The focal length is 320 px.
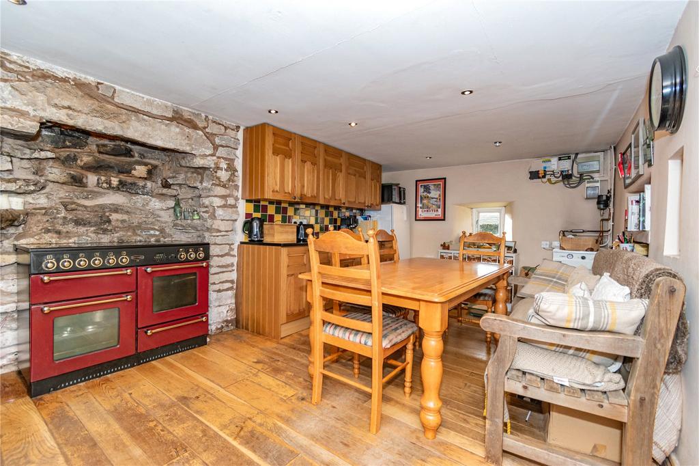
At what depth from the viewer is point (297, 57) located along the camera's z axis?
1.99 metres

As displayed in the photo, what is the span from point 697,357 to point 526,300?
3.92ft

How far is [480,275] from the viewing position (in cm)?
220

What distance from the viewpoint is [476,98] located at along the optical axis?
100 inches

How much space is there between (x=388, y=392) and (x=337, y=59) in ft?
7.13

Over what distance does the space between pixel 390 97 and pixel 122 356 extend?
2.83 m

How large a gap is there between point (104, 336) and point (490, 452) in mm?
2526

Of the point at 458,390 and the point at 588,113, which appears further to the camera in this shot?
the point at 588,113

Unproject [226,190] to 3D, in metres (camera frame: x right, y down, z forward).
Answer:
(-1.26, -0.43, 3.26)

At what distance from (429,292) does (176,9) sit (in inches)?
74.4

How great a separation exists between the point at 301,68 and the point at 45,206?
7.22 feet

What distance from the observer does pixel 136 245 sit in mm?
2379

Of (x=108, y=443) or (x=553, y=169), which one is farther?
(x=553, y=169)

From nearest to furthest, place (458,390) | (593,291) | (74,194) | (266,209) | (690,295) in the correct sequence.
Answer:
(690,295)
(593,291)
(458,390)
(74,194)
(266,209)

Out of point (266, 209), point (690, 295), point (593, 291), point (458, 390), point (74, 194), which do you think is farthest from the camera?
point (266, 209)

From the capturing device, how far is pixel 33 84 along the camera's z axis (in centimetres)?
207

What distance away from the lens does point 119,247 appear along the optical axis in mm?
2287

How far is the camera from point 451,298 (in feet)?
5.36

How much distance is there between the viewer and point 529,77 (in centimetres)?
218

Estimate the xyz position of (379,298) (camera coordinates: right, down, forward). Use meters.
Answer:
(0.15, 0.33, 1.60)

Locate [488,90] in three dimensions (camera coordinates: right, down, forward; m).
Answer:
(1.05, -1.08, 2.40)

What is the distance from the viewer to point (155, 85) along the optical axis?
8.01 ft

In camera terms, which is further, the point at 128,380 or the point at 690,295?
the point at 128,380
